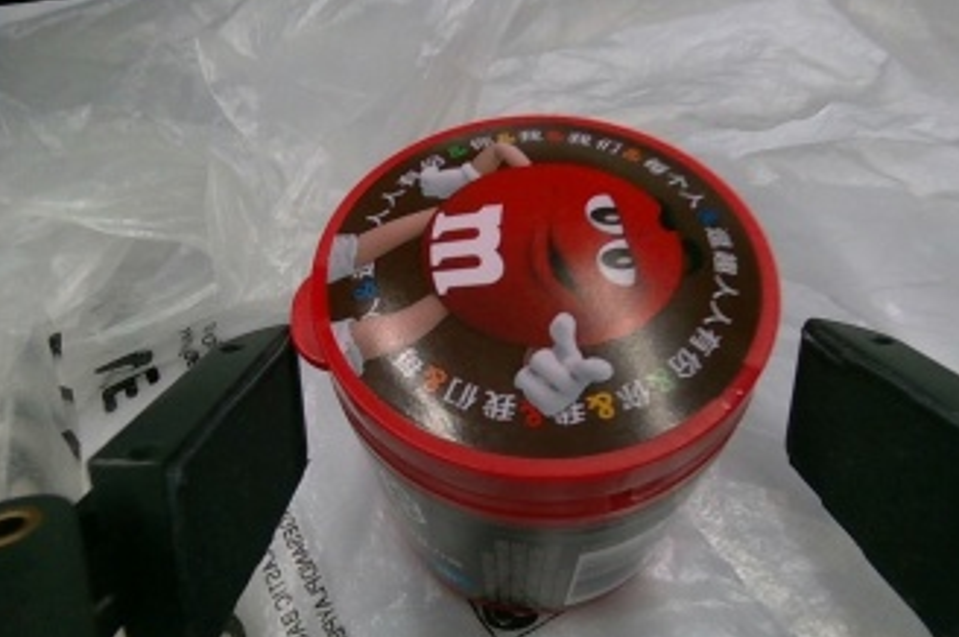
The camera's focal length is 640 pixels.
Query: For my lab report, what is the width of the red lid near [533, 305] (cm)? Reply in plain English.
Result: It's about 6.1 cm across.
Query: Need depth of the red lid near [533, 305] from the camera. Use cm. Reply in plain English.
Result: Approximately 7.9 cm.
